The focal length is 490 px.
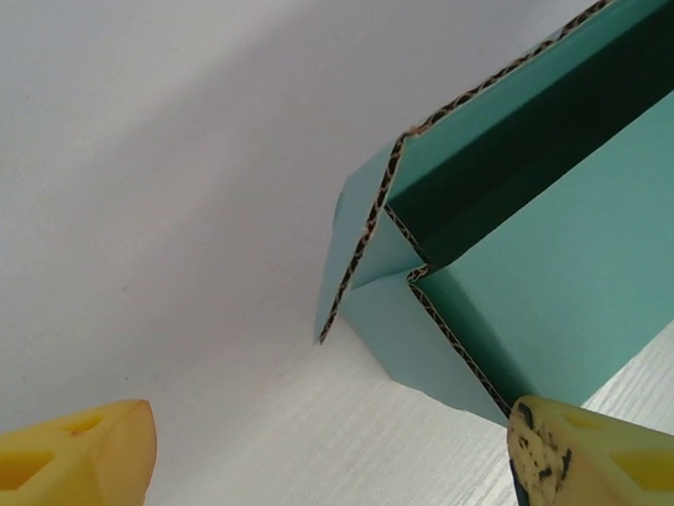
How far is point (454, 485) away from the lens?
187 mm

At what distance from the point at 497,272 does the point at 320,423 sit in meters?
0.118

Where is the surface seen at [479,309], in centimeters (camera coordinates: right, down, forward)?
(2.7, 1.1, 9.3)

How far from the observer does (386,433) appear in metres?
0.189

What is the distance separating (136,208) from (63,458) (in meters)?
0.142

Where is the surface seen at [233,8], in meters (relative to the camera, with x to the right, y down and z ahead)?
(-0.047, -0.112, 0.217)

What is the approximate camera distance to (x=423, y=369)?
13.5cm

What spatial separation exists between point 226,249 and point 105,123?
75mm

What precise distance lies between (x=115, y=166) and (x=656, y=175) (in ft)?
0.611

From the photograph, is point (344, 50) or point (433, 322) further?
point (344, 50)

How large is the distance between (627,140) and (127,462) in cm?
11.6

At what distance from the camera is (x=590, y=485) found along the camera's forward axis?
0.066 metres

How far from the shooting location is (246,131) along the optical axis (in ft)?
0.677

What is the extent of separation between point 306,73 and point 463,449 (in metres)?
0.170

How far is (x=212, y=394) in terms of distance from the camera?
0.606ft

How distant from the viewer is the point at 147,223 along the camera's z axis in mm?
195

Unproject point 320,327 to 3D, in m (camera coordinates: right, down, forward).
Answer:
(-0.006, 0.028, 0.187)

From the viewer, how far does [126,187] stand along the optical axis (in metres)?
0.197

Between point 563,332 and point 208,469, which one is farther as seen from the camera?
point 208,469

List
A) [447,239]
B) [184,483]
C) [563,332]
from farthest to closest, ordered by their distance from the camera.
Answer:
[447,239]
[184,483]
[563,332]

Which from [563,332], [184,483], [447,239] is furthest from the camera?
[447,239]

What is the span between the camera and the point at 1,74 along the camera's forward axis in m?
0.200

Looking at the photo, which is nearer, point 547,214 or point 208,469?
point 547,214
